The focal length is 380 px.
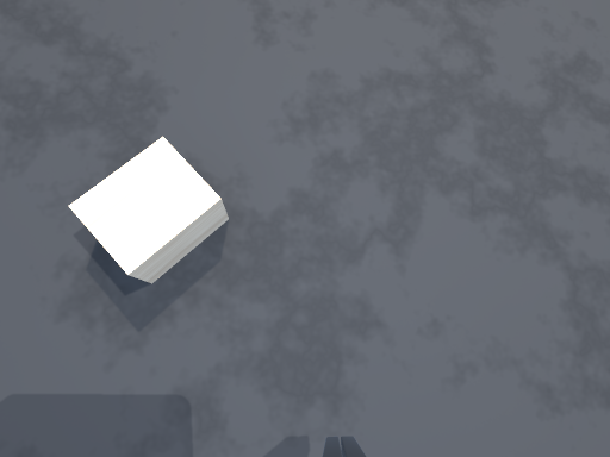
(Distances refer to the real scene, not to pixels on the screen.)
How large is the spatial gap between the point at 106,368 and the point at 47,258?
0.052 meters

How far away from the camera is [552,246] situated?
0.177 meters

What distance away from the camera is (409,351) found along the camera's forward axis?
0.523ft

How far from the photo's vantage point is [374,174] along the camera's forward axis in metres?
0.178

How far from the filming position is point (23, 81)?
6.86 inches

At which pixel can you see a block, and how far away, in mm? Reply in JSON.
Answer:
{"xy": [151, 212], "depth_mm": 136}

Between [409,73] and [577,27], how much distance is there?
0.106 m

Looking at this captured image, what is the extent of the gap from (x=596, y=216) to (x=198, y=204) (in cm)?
18.6

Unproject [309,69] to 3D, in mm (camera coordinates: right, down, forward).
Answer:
(2, -80, 190)

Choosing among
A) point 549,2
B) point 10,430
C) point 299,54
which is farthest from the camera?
point 549,2

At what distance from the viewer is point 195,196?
0.139 m

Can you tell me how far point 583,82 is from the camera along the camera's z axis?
20.3 cm

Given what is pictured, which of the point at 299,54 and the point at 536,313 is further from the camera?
the point at 299,54

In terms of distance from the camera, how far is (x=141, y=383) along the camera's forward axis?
147 mm

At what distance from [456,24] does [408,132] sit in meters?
0.074

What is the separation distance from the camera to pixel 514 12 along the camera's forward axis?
211 mm

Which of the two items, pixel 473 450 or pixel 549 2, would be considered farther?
pixel 549 2

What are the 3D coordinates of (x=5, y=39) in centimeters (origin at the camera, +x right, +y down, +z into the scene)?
(-14.1, -8.9, 17.9)
